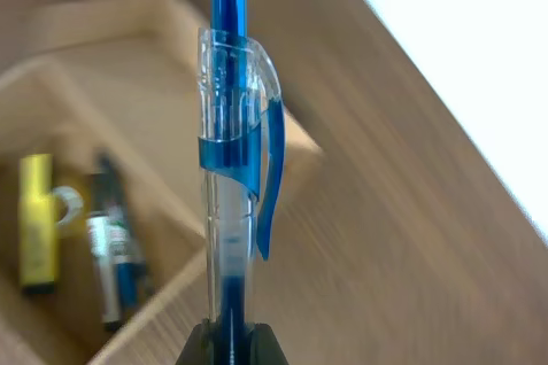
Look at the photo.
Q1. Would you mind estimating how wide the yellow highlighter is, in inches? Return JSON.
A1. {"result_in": 1.1}

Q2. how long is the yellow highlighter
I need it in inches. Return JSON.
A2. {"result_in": 4.7}

